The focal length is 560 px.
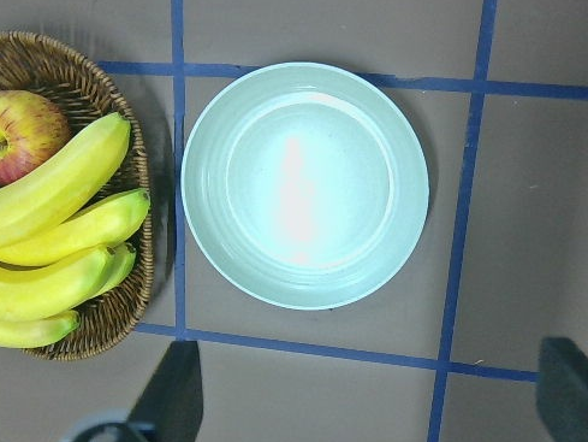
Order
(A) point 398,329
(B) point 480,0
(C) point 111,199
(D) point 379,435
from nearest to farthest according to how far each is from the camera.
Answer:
(B) point 480,0 < (C) point 111,199 < (A) point 398,329 < (D) point 379,435

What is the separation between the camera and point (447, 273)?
45.8 centimetres

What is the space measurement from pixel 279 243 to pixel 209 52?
164 millimetres

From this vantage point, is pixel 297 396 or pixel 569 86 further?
pixel 297 396

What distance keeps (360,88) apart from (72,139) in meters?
0.232

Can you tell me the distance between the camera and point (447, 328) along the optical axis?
0.470 meters

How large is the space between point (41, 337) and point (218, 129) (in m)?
0.227

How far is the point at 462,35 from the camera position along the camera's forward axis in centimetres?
40.7

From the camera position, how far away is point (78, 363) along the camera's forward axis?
556mm

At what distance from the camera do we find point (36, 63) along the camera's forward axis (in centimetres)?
45.9

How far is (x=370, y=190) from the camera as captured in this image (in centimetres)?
44.4

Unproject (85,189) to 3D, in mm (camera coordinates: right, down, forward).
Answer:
(-153, -23, 423)

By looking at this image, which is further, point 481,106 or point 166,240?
point 166,240

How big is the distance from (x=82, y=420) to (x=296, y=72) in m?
0.405

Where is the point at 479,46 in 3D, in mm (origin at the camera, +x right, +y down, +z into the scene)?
(137, -129, 406)

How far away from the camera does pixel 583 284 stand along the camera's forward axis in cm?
43.7

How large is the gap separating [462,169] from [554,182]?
0.071 meters

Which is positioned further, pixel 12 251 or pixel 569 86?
pixel 12 251

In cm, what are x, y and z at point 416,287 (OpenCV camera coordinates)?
(10.3, 5.5, 46.6)

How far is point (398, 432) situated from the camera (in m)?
0.506

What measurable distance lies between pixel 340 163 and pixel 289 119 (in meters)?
0.053

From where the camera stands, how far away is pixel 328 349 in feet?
1.634

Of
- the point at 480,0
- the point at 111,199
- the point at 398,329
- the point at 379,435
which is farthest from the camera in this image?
the point at 379,435
